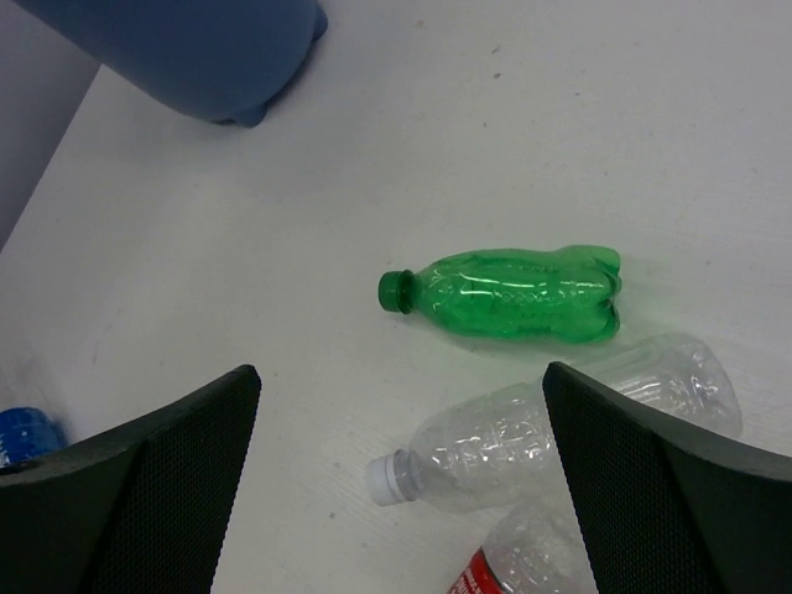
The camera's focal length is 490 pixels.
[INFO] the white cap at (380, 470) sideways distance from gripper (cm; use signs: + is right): -1.4
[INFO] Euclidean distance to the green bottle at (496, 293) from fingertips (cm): 16.2
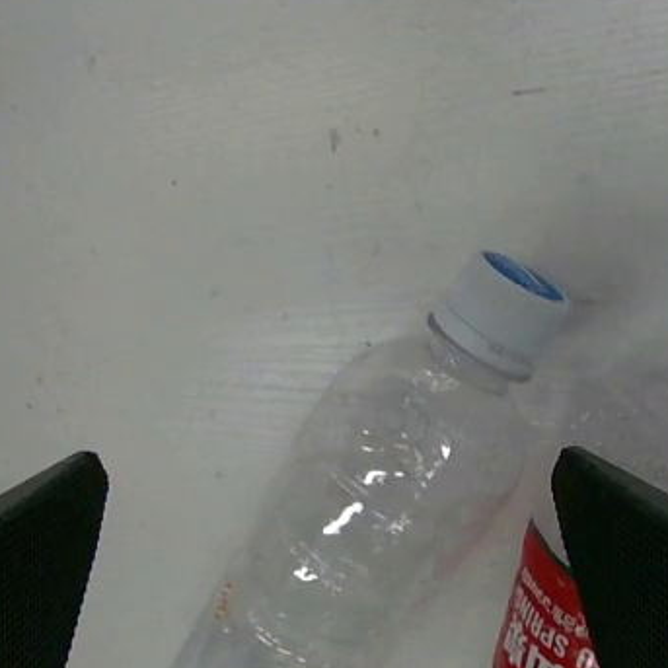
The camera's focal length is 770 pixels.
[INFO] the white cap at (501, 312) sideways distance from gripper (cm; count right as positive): 5.1
